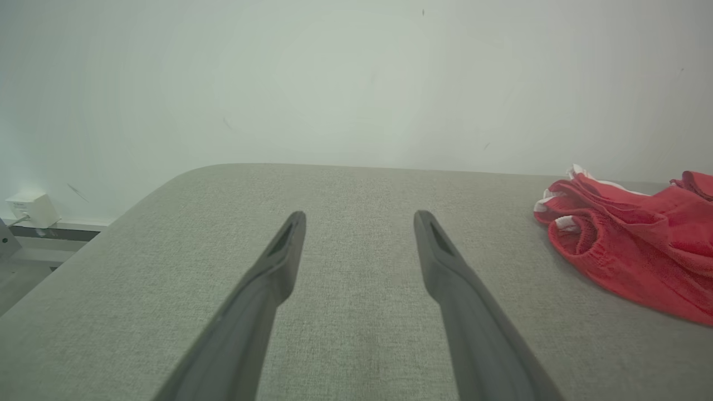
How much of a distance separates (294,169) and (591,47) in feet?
2.044

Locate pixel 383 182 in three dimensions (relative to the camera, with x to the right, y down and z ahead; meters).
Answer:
(0.039, -0.043, 0.396)

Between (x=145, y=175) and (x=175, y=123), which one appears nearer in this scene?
(x=175, y=123)

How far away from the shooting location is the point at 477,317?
0.065m

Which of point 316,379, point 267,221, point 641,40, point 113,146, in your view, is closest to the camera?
point 316,379

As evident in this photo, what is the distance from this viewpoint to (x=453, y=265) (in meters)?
0.080

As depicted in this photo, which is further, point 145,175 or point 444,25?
point 145,175

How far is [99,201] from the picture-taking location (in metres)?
0.695

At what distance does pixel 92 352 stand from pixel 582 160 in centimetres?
87.2

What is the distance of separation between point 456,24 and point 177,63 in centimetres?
55.7

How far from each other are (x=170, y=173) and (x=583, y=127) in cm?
97.2

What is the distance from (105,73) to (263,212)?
1.854 ft

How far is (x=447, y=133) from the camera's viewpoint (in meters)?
0.593

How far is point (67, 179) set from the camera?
2.179 feet

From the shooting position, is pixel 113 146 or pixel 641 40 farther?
pixel 113 146

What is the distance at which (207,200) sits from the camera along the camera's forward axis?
0.352m

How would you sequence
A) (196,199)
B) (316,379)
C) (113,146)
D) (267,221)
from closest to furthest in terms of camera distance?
(316,379)
(267,221)
(196,199)
(113,146)

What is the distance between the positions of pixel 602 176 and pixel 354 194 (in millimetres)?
669

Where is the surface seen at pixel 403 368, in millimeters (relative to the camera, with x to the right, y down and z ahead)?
(32, 106, 180)

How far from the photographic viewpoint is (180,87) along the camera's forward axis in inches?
21.91

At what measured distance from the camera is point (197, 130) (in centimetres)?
60.0

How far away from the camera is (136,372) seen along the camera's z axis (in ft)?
0.564

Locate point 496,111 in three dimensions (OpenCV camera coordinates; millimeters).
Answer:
(299, -216, 568)
